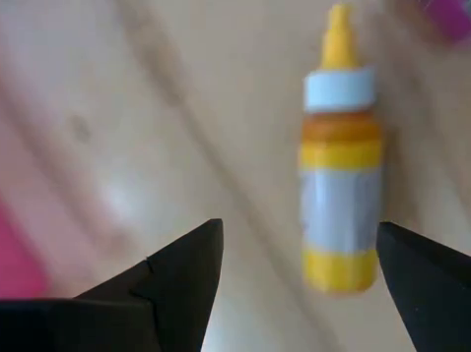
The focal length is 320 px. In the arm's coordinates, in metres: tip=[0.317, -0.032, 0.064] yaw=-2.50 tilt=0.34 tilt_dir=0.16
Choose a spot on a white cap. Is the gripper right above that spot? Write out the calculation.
White cap: at (340, 90)
Going straight down, the gripper lands at: (315, 211)
Gap right in the image ≈ 0.009 m
Gap up in the image ≈ 0.048 m
Image right, in the arm's axes = (cos(yaw), sin(yaw)) = (cos(-2.50), sin(-2.50)) = (-0.801, -0.598)
Image up, in the arm's axes = (-sin(yaw), cos(yaw)) = (0.598, -0.801)
Move = gap right × image right + gap up × image up = 0.009 × (-0.801, -0.598) + 0.048 × (0.598, -0.801) = (0.021, -0.044) m
Goal = tip + move = (0.317, -0.032) + (0.021, -0.044) = (0.338, -0.076) m
Distance to move = √(0.021² + (-0.044)²) = 0.049 m
Lined up (within 0.02 m)? 0.049 ≥ 0.02, so no
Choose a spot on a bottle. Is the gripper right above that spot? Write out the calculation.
Bottle: at (342, 131)
Going straight down, the gripper lands at: (315, 211)
Gap right in the image ≈ 0.010 m
Gap up in the image ≈ 0.034 m
Image right, in the arm's axes = (cos(yaw), sin(yaw)) = (cos(-2.50), sin(-2.50)) = (-0.801, -0.598)
Image up, in the arm's axes = (-sin(yaw), cos(yaw)) = (0.598, -0.801)
Move = gap right × image right + gap up × image up = 0.010 × (-0.801, -0.598) + 0.034 × (0.598, -0.801) = (0.012, -0.033) m
Goal = tip + move = (0.317, -0.032) + (0.012, -0.033) = (0.329, -0.065) m
Distance to move = √(0.012² + (-0.033)²) = 0.035 m
Lined up (within 0.02 m)? 0.035 ≥ 0.02, so no
